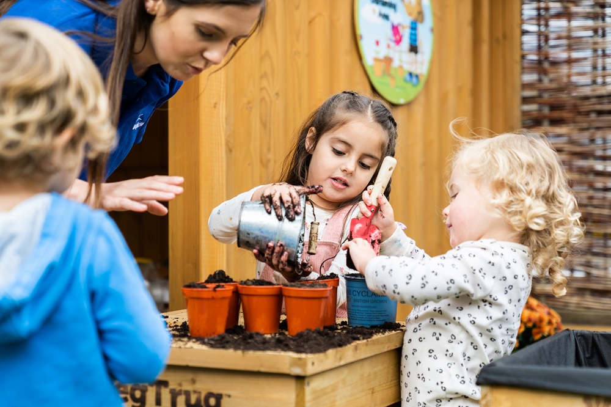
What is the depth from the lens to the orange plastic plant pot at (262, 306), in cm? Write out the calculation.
Opposite edges: (260, 285), (260, 333)
True size across the line of sight ~ 9.6 cm
Size in pixels = 333 - 285 = 48 px
Focal length ~ 680 px
Distance from the camera = focal length * true size / size in pixels = 680 * 9.6 / 48 = 136.0 cm
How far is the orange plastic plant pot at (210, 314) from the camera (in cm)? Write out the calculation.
Opposite edges: (206, 285), (206, 337)
True size across the line of sight ~ 10.1 cm
Size in pixels = 337 - 285 = 52 px
Distance from the camera = focal length * true size / size in pixels = 680 * 10.1 / 52 = 132.1 cm
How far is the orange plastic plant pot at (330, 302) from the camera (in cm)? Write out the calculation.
Opposite edges: (325, 278), (325, 326)
True size across the line of sight ~ 10.6 cm
Size in pixels = 326 - 278 = 48 px
Distance from the camera = focal length * true size / size in pixels = 680 * 10.6 / 48 = 150.2 cm
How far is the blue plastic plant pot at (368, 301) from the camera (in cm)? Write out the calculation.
Opposite edges: (359, 273), (359, 326)
True size across the line of sight ~ 12.0 cm
Size in pixels = 326 - 273 = 53 px
Distance from the camera = focal length * true size / size in pixels = 680 * 12.0 / 53 = 154.0 cm
